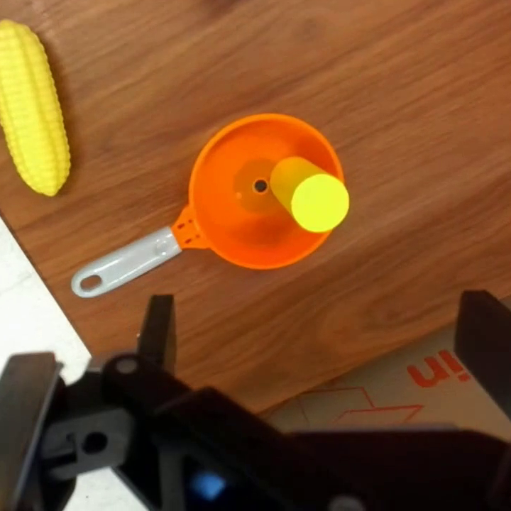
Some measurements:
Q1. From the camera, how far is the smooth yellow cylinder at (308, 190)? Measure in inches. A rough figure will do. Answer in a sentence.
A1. Measured from the camera, the smooth yellow cylinder at (308, 190) is 10in away.

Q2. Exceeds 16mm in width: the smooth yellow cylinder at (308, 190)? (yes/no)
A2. yes

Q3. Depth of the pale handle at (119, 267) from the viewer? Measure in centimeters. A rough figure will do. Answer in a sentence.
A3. Measured from the camera, the pale handle at (119, 267) is 30cm away.

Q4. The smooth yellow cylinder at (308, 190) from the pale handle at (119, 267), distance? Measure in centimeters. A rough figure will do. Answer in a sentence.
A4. The estimated distance from the pale handle at (119, 267) to the smooth yellow cylinder at (308, 190) is 11cm.

